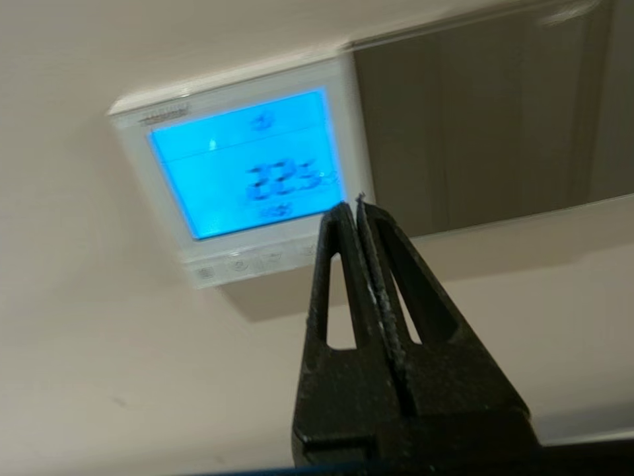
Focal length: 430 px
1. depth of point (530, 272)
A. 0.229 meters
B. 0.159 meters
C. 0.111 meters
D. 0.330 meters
A. 0.229 meters
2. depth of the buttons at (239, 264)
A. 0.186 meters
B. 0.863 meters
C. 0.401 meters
A. 0.186 meters
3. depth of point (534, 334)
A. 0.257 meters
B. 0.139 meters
A. 0.257 meters
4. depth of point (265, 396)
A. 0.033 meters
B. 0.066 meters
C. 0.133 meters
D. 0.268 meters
D. 0.268 meters
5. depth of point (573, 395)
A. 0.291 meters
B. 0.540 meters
A. 0.291 meters
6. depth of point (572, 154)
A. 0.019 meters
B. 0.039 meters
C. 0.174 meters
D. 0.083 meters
C. 0.174 meters
